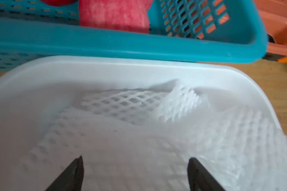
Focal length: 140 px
Euclidean distance, fingertips → the teal basket located at (86, 41)?
(A) 5.1 inches
(B) 1.9 inches
(C) 3.1 inches
(D) 8.4 inches
C

